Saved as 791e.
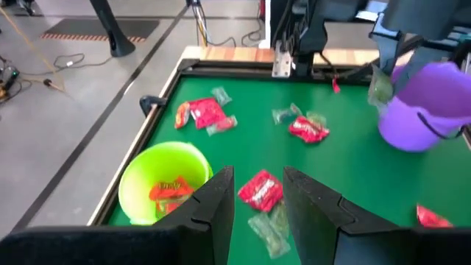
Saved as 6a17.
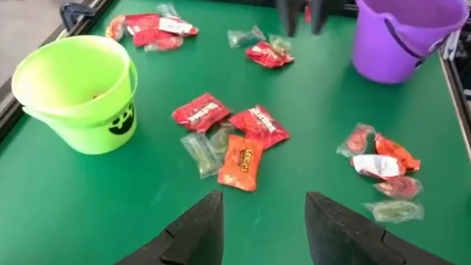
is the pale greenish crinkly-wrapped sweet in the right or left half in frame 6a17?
right
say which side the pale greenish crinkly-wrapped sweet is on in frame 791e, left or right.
right
